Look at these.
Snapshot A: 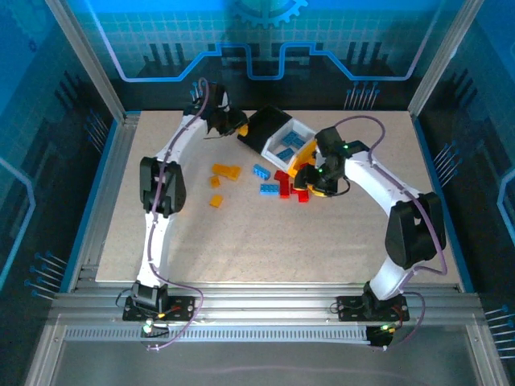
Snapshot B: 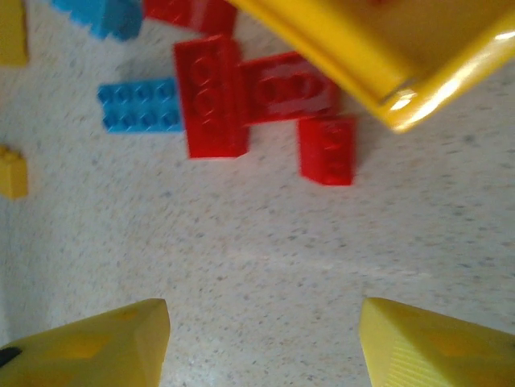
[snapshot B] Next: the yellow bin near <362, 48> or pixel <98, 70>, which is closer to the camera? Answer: The yellow bin near <362, 48>
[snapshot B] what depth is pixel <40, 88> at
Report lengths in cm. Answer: Approx. 25.0 cm
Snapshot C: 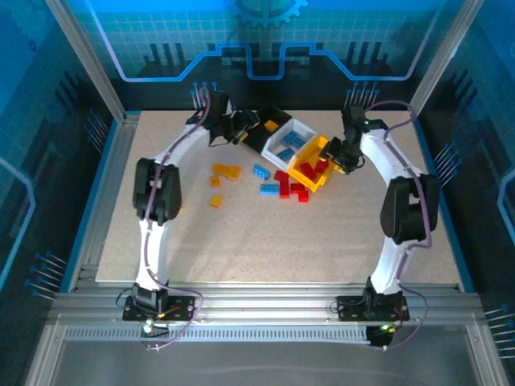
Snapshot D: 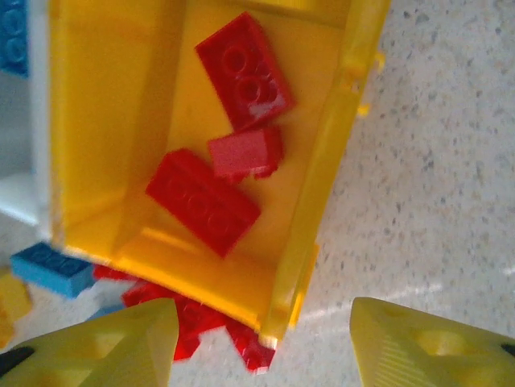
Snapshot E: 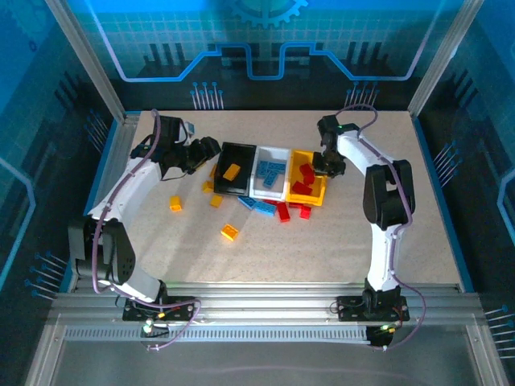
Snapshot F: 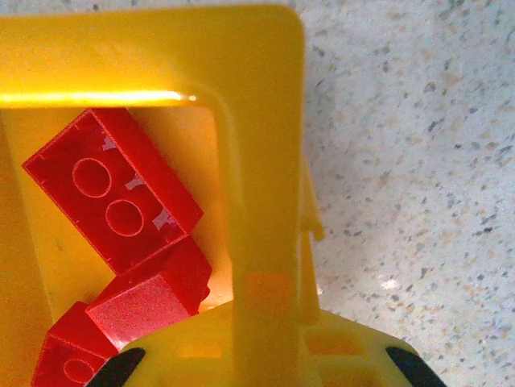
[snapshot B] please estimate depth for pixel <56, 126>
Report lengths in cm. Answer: Approx. 25.6 cm
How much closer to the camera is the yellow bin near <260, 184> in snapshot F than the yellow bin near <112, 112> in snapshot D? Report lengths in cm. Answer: 11.3 cm
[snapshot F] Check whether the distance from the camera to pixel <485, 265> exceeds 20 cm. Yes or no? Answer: No
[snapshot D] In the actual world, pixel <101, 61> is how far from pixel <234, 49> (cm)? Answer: Approx. 6.1 cm
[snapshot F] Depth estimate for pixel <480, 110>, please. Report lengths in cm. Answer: Approx. 10.3 cm
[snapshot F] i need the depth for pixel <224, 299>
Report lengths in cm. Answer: Approx. 12.3 cm
